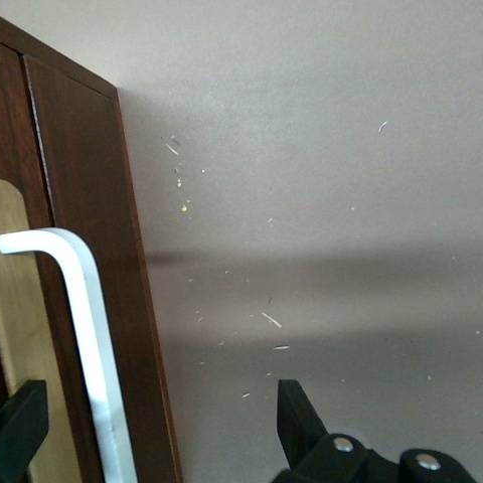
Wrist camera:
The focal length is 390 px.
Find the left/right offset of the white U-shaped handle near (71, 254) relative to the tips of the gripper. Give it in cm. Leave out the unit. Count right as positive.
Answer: -3.2
